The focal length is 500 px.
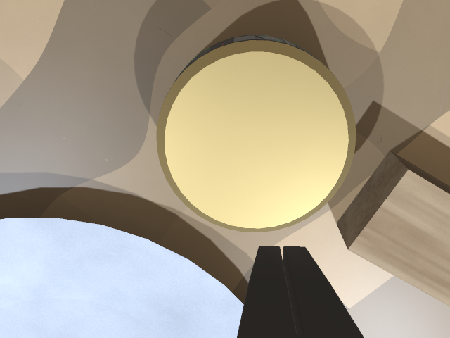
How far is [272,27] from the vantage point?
8.98 inches

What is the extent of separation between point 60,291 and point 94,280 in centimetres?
2.2

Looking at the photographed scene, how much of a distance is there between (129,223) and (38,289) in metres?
0.062

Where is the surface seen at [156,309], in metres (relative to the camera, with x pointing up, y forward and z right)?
(-0.075, 0.270, -0.037)

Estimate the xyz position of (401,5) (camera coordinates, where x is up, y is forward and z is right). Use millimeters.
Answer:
(73, 224, 78)

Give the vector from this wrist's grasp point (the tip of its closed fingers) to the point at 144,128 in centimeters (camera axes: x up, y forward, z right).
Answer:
(4.1, 12.6, -5.3)

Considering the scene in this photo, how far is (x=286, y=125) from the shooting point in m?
0.207

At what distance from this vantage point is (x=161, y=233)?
26.4cm

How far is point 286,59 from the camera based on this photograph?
7.81 inches

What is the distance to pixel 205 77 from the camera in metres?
0.201

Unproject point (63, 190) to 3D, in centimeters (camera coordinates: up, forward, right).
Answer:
(-1.1, 25.7, -8.3)

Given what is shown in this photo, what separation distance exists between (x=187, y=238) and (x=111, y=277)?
0.044 meters

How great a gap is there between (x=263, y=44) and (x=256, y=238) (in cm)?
10.7

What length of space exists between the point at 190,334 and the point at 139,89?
13.5cm

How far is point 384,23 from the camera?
0.743 ft

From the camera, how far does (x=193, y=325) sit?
0.270 metres

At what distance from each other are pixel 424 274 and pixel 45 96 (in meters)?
0.199

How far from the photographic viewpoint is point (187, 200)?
0.721 ft

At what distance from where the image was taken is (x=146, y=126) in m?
0.245
